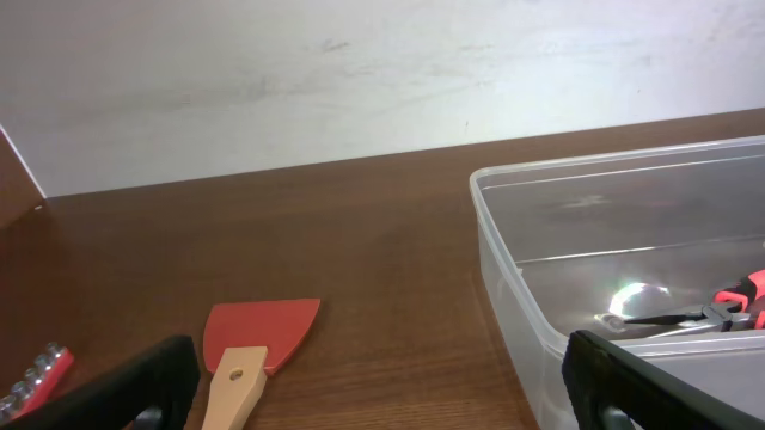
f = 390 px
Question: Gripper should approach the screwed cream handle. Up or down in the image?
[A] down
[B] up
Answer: [A]

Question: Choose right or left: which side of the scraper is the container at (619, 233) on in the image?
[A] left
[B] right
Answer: [B]

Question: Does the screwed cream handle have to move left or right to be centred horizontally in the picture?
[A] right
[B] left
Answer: [A]

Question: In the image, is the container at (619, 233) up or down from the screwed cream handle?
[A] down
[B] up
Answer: [B]

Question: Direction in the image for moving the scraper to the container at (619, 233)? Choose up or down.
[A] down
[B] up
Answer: [B]

